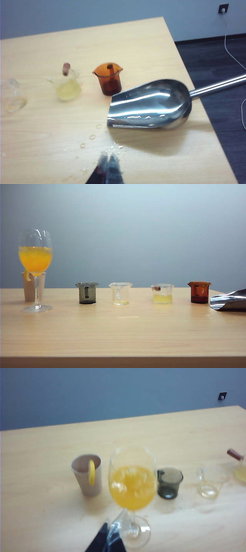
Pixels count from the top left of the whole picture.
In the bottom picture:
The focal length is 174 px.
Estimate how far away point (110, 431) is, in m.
0.707
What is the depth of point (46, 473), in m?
0.520
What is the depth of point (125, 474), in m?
0.266
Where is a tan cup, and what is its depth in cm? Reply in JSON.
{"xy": [86, 474], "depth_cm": 37.9}
